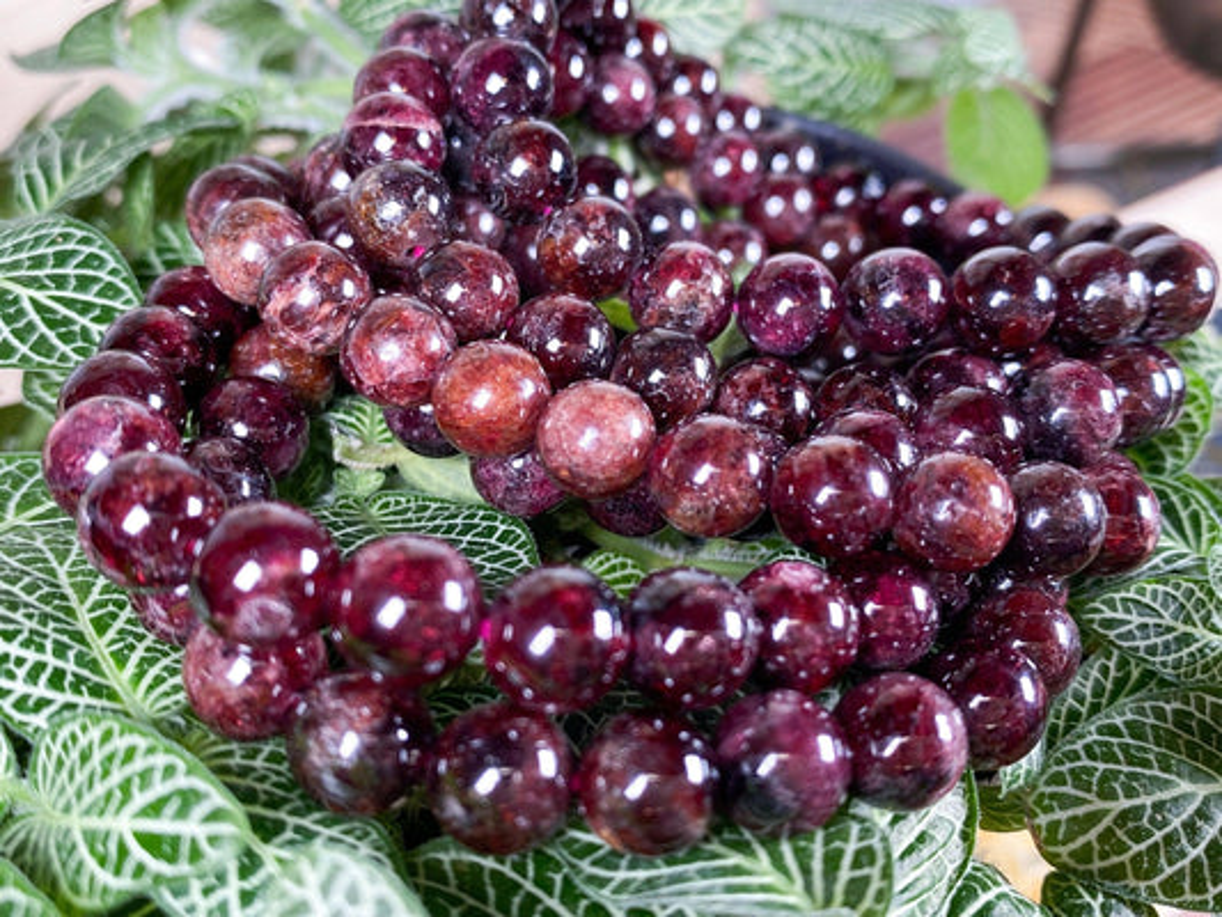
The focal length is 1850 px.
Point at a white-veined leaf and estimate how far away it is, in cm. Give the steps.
Position in the image: (439, 521)
Edge pixels: (315, 507), (537, 553)
Apparent size = sqrt((537 - 315)**2 + (553 - 507)**2) = 227 px
Actual size ~ 1.5 cm
Distance from the camera = focal length * actual size / apparent size = 1850 * 1.5 / 227 = 12.2 cm
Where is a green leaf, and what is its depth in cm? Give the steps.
Position in the image: (90, 159)
Edge pixels: (14, 184), (232, 118)
Apparent size = sqrt((232 - 14)**2 + (184 - 118)**2) = 228 px
Actual size ~ 1.9 cm
Distance from the camera = focal length * actual size / apparent size = 1850 * 1.9 / 228 = 15.4 cm
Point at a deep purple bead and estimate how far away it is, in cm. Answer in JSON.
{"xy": [147, 519], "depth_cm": 10.2}
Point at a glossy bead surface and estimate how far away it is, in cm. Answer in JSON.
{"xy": [406, 608], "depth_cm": 9.9}
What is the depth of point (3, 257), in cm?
12.7
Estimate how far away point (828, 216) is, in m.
0.16
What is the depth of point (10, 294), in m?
0.13
